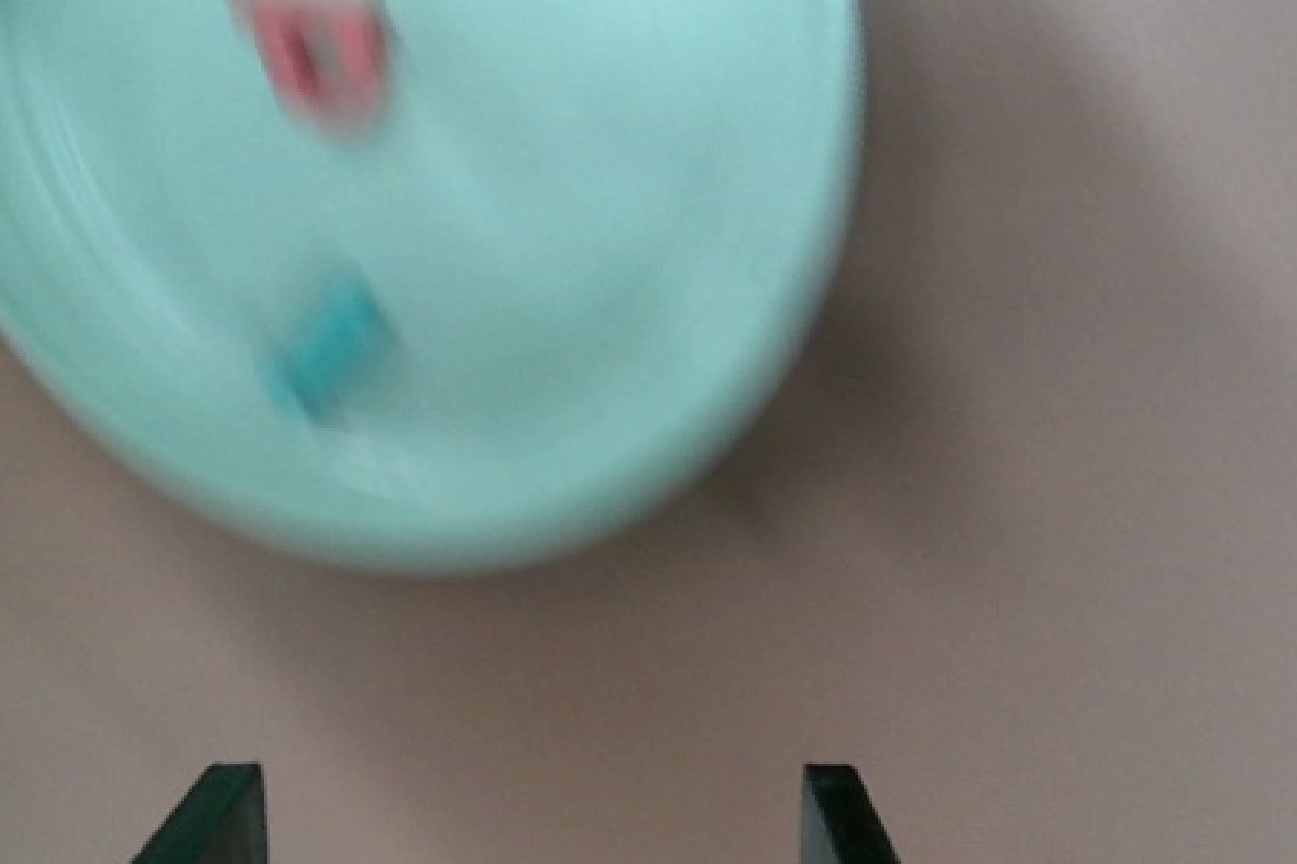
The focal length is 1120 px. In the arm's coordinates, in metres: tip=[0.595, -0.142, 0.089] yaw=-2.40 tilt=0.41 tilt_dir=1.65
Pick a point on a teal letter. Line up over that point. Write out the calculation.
Teal letter: pixel (331, 343)
Going straight down, the gripper lands at: (667, 489)
Offset right in the image ≈ -0.077 m
Offset up in the image ≈ 0.031 m
Image right, in the arm's axes = (cos(yaw), sin(yaw)) = (cos(-2.40), sin(-2.40)) = (-0.737, -0.675)
Image up, in the arm's axes = (-sin(yaw), cos(yaw)) = (0.675, -0.737)
Move = offset right × image right + offset up × image up = -0.077 × (-0.737, -0.675) + 0.031 × (0.675, -0.737) = (0.078, 0.029) m
Target = tip + move = (0.595, -0.142) + (0.078, 0.029) = (0.673, -0.113) m
Distance to move = √(0.078² + 0.029²) = 0.083 m
Already lined up (within 0.02 m)? 0.083 ≥ 0.02, so no
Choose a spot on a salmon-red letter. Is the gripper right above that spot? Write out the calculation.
Salmon-red letter: pixel (314, 44)
Going straight down, the gripper lands at: (667, 489)
Offset right in the image ≈ -0.075 m
Offset up in the image ≈ 0.096 m
Image right, in the arm's axes = (cos(yaw), sin(yaw)) = (cos(-2.40), sin(-2.40)) = (-0.737, -0.675)
Image up, in the arm's axes = (-sin(yaw), cos(yaw)) = (0.675, -0.737)
Move = offset right × image right + offset up × image up = -0.075 × (-0.737, -0.675) + 0.096 × (0.675, -0.737) = (0.120, -0.020) m
Target = tip + move = (0.595, -0.142) + (0.120, -0.020) = (0.715, -0.162) m
Distance to move = √(0.120² + (-0.020)²) = 0.122 m
Lined up (within 0.02 m)? 0.122 ≥ 0.02, so no
